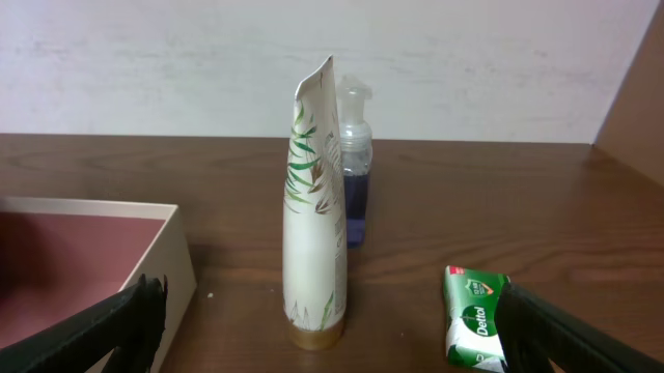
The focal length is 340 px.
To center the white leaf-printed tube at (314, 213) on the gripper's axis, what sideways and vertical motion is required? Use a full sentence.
The in-plane displacement from the gripper axis to the white leaf-printed tube at (314, 213) amounts to 0.4 in left and 1.1 in down.
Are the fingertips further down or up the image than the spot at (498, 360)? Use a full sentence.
The fingertips are further up in the image.
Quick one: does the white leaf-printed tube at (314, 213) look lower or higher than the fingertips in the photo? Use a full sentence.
In the photo, the white leaf-printed tube at (314, 213) appears higher than the fingertips.
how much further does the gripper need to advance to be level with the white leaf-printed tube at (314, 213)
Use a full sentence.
In the pointing direction, the distance still to close between the jaws and the white leaf-printed tube at (314, 213) is 4.1 in.
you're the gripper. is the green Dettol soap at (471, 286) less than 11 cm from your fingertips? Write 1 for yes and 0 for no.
0
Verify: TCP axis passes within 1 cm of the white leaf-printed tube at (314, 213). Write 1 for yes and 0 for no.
0
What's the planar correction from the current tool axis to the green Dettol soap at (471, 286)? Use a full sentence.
To line the gripper up with the green Dettol soap at (471, 286) in its own frame, it should move 4.8 in right and 5.1 in down.
